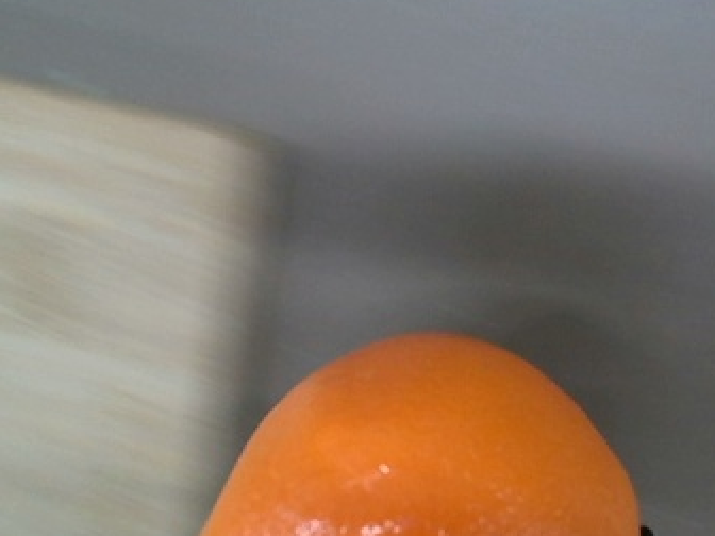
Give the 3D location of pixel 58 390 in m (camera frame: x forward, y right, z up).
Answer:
(0.267, -0.090, -0.037)

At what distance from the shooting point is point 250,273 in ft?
0.830

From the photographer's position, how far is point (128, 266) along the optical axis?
9.89 inches

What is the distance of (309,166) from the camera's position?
0.806 ft

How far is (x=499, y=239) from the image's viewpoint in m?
0.239

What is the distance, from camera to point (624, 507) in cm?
12.3

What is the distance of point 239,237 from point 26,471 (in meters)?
0.106

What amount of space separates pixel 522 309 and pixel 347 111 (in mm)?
77

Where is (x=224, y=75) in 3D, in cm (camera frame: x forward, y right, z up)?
(24.5, -3.8, 5.6)

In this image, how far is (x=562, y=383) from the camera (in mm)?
246

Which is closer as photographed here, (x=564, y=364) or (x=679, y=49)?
(x=679, y=49)

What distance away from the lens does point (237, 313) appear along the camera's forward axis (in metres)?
0.254

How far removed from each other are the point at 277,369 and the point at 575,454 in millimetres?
153

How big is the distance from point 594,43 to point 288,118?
90 mm

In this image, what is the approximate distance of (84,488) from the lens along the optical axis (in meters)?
0.274

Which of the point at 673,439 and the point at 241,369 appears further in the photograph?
the point at 241,369

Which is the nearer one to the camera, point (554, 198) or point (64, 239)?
point (554, 198)

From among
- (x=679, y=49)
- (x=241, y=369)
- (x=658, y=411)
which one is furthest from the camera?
(x=241, y=369)

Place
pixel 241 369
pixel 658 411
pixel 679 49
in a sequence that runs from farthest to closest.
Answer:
pixel 241 369
pixel 658 411
pixel 679 49

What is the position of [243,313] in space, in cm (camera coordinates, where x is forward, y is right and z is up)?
(25.6, -3.3, -1.4)

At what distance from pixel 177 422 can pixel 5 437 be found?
0.186 feet

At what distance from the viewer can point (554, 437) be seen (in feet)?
0.402

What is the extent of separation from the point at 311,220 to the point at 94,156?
2.48 inches
